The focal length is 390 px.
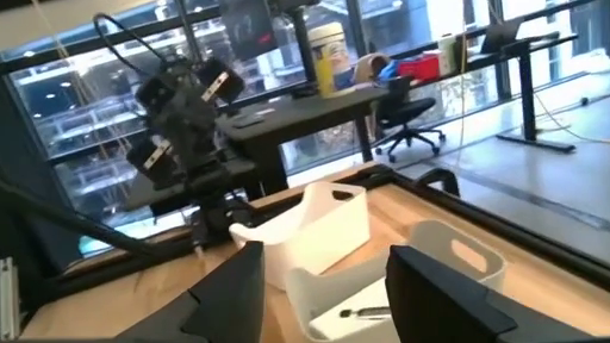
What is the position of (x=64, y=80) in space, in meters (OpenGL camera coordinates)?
(-1.973, 0.748, -3.127)

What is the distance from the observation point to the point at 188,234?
78.9 centimetres

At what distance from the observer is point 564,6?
4015 mm

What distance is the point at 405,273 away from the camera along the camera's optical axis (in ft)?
0.289

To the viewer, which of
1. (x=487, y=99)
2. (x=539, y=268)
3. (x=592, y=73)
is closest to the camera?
(x=539, y=268)

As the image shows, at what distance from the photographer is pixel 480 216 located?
0.576 metres

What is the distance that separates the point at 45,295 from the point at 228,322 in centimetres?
81.2

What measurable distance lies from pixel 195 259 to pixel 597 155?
3070 millimetres

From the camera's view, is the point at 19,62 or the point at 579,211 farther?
the point at 19,62

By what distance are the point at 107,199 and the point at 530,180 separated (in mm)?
3413

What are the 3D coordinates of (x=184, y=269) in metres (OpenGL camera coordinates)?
(-0.220, -0.179, -0.687)

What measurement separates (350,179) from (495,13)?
3784 mm

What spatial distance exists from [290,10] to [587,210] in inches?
78.18

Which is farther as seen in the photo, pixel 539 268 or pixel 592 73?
pixel 592 73

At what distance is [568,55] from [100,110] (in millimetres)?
4629

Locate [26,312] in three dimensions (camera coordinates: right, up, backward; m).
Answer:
(-0.511, -0.259, -0.674)

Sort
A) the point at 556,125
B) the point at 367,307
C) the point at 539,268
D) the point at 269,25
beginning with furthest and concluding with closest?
the point at 556,125
the point at 269,25
the point at 539,268
the point at 367,307

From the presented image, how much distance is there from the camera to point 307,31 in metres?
1.227

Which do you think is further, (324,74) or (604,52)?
(604,52)

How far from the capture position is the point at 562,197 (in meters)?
2.375

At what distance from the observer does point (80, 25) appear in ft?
9.751

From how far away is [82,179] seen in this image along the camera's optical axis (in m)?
3.345

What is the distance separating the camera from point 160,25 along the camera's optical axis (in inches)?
121.29
